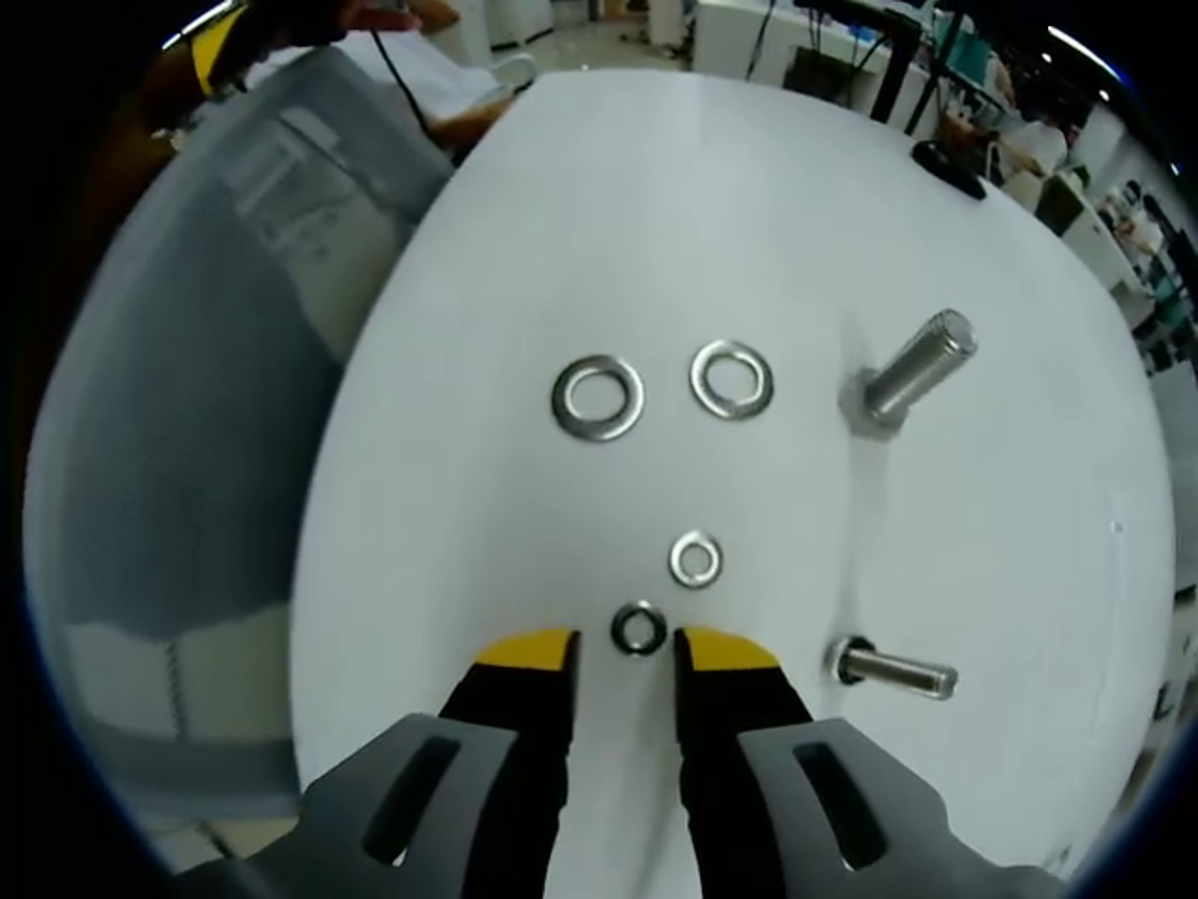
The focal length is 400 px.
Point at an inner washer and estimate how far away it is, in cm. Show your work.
Pixel: (701, 542)
Opposite edges: (675, 580), (716, 539)
Span in the image = sqrt((716 - 675)^2 + (580 - 539)^2) = 58 px
True span: about 2.0 cm
Distance from the camera = focal length * true span / span in the image = 400 * 2.0 / 58 = 13.8 cm
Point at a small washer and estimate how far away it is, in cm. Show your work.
Pixel: (588, 429)
Opposite edges: (551, 398), (642, 398)
Span in the image = 642 - 551 = 91 px
True span: about 3.6 cm
Distance from the camera = focal length * true span / span in the image = 400 * 3.6 / 91 = 15.8 cm
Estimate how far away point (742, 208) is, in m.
0.190
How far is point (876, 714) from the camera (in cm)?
10.8
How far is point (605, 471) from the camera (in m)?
0.144
